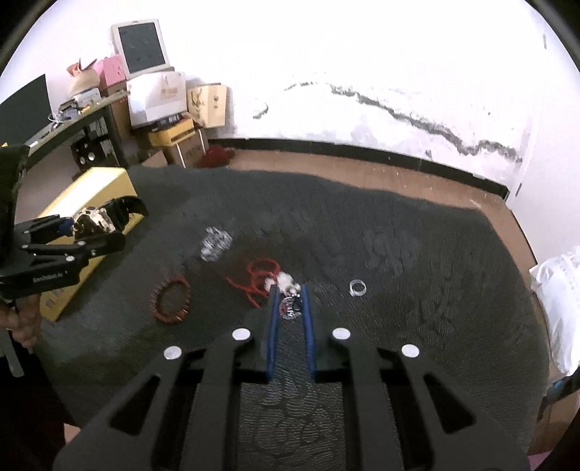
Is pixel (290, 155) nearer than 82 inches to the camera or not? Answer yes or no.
Yes.
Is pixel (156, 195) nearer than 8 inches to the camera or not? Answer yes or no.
No.
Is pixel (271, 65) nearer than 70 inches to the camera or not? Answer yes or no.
Yes.
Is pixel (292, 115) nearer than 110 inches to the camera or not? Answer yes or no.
Yes.
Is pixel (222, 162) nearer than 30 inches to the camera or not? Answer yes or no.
No.
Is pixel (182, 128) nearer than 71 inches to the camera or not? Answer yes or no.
Yes.
